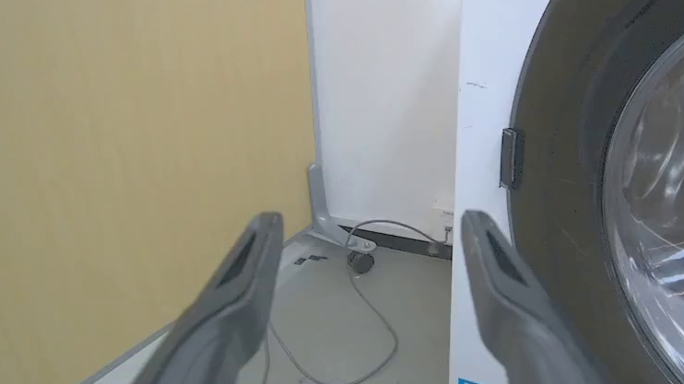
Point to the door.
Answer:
(569, 64)

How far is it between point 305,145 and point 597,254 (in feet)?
2.803

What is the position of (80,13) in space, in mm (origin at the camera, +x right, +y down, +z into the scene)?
(-377, -259, 677)

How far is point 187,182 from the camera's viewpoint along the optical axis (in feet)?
2.965

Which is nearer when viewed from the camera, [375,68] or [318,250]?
[375,68]

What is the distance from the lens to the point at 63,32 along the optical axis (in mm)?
663

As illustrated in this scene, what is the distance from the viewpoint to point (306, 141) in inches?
46.99

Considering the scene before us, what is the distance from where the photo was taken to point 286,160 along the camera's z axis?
3.733 feet

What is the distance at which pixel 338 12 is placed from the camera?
1.083 meters

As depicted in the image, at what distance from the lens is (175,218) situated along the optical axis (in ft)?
2.931

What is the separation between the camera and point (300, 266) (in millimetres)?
1249

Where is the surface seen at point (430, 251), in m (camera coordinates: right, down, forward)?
(0.240, 0.165, 1.222)

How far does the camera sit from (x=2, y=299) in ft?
2.178

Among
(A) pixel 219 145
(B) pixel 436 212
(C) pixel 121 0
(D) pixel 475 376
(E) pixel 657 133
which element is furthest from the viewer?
(B) pixel 436 212

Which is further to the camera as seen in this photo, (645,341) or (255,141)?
(255,141)

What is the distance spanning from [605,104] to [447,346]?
2.074 feet

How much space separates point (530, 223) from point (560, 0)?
0.693 ft

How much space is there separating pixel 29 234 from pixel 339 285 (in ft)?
2.201
